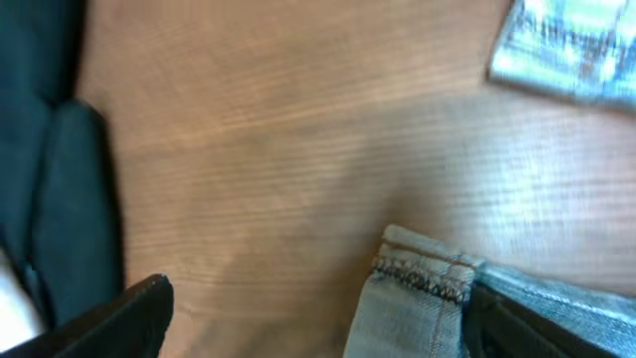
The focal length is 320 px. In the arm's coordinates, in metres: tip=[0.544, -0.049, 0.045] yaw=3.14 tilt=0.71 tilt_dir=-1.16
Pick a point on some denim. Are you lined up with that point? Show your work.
Denim: at (563, 54)
Going straight down, the gripper lands at: (352, 277)
Gap right in the image ≈ 0.084 m
Gap up in the image ≈ 0.084 m
Image right, in the arm's axes = (cos(yaw), sin(yaw)) = (cos(3.14), sin(3.14)) = (-1.000, 0.002)
Image up, in the arm's axes = (-sin(yaw), cos(yaw)) = (-0.002, -1.000)
Move = gap right × image right + gap up × image up = 0.084 × (-1.000, 0.002) + 0.084 × (-0.002, -1.000) = (-0.084, -0.084) m
Goal = tip + move = (0.544, -0.049) + (-0.084, -0.084) = (0.460, -0.133) m
Distance to move = √((-0.084)² + (-0.084)²) = 0.119 m
Lined up (within 0.02 m)? 0.119 ≥ 0.02, so no
